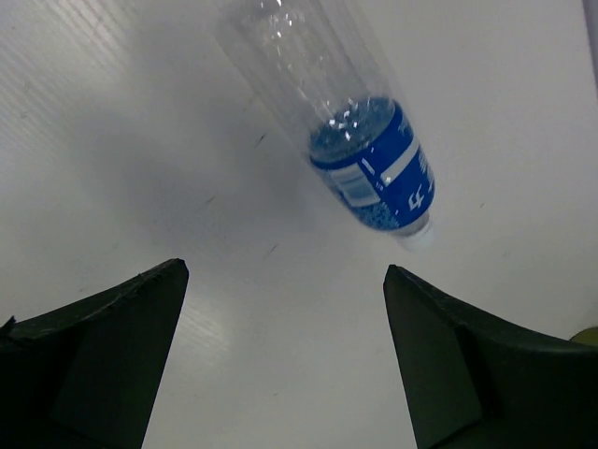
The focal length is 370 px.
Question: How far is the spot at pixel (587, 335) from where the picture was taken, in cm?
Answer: Around 51.1 cm.

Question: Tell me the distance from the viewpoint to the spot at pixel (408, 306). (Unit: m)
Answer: It's 0.117 m away.

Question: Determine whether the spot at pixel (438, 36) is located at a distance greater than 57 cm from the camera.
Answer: No.

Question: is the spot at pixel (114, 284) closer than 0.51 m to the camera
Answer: Yes.

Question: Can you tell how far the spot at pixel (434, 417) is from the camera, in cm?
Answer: It's about 9.4 cm away.

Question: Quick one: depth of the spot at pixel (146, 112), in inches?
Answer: Around 8.4 in.

